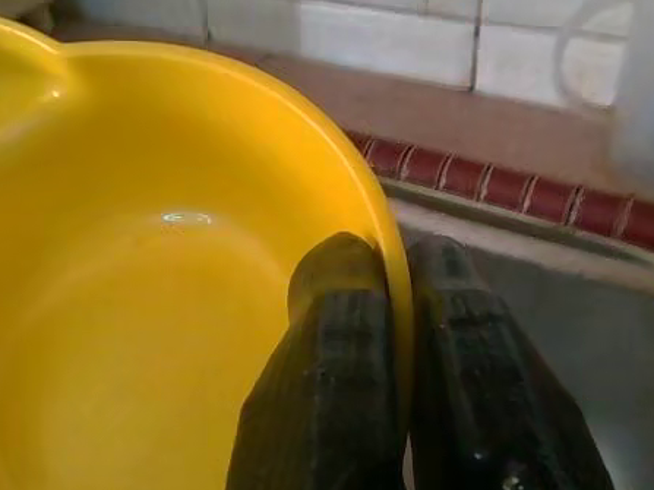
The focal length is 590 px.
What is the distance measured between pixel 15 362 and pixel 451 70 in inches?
9.87

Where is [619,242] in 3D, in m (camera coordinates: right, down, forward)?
(0.112, -0.001, 0.220)

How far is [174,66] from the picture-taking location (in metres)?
0.11

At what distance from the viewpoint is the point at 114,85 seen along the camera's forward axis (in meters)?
0.12

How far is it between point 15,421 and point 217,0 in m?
0.30

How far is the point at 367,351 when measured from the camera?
65 mm

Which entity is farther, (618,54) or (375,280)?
(618,54)

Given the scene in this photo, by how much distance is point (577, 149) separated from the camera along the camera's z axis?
0.26 m

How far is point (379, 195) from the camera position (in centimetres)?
8.9

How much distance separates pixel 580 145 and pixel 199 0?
25.7cm

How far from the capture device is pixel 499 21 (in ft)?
0.93

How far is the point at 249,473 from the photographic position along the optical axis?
58 mm

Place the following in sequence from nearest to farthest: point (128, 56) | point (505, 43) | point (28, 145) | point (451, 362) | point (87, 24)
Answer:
point (451, 362), point (128, 56), point (28, 145), point (505, 43), point (87, 24)

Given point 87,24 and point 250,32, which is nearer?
point 250,32

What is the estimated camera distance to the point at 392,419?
0.06m

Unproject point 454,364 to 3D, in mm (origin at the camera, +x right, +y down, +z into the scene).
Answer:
(14, 13, 65)

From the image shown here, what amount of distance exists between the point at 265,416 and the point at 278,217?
69 mm

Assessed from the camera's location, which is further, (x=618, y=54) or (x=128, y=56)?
(x=618, y=54)

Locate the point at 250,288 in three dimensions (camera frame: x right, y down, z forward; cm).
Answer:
(-1.7, 1.0, 13.6)

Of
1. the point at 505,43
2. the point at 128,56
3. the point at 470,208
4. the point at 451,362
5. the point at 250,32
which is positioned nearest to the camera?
the point at 451,362

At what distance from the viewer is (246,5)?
14.21 inches

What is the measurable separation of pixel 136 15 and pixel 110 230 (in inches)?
12.72

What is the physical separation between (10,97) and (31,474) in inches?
3.41
